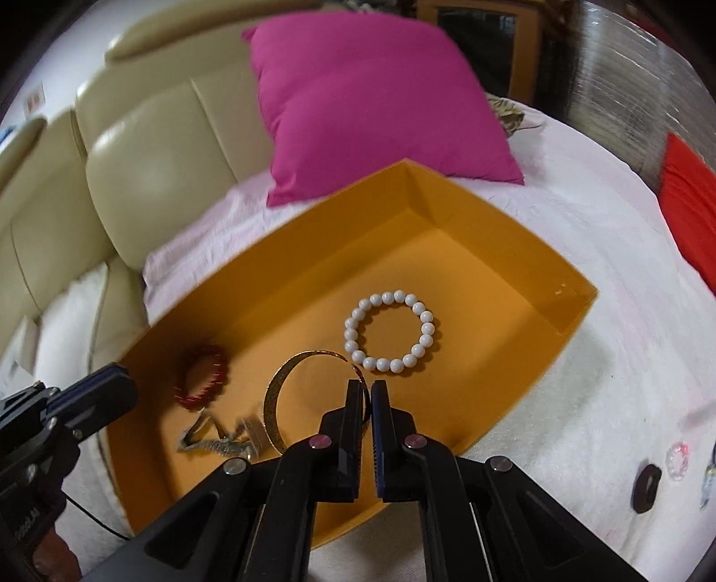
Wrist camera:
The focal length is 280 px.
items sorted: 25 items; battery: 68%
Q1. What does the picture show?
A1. A black gripper is over an orange-yellow box of bracelets and other jewellery on a white-covered surface.

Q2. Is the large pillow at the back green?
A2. No, it's pink.

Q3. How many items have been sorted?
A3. 25 items have been sorted.

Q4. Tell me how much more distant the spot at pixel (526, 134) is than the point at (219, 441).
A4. 209 millimetres

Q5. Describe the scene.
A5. An orange-yellow box holding a white beaded bracelet, a dark red bracelet and some metallic pieces sits on a white sheet. A black gripper reaches in from the bottom with a thin metallic ring at its jaws. Behind the box are a cream sofa and a bright pink pillow, with something red at the right edge.

